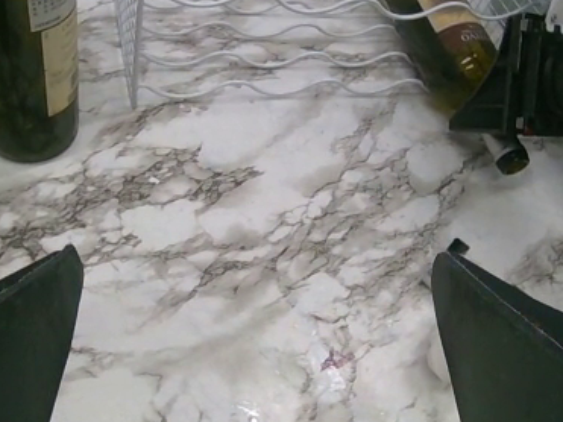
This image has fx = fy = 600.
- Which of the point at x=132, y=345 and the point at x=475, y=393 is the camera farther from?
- The point at x=132, y=345.
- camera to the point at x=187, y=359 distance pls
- About 0.41 m.
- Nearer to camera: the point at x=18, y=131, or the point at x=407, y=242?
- The point at x=18, y=131.
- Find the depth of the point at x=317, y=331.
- About 0.44 m.
